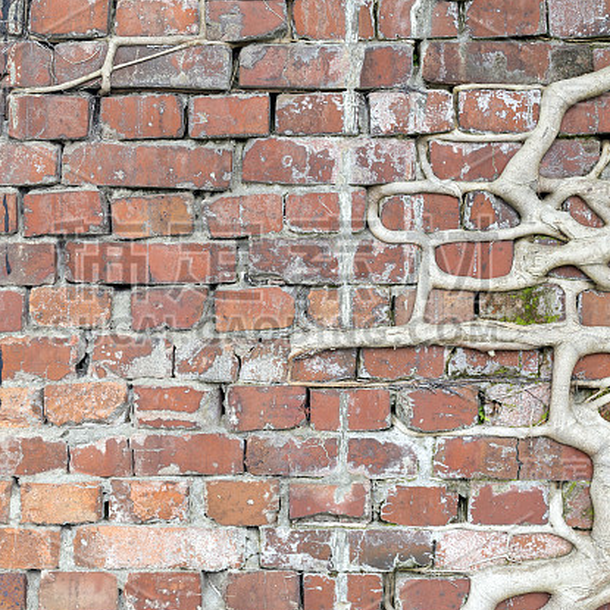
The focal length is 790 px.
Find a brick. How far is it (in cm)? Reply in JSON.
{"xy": [158, 547], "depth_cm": 106.3}
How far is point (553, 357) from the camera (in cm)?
105.4
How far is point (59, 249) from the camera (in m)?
1.059
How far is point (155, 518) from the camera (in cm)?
106.3
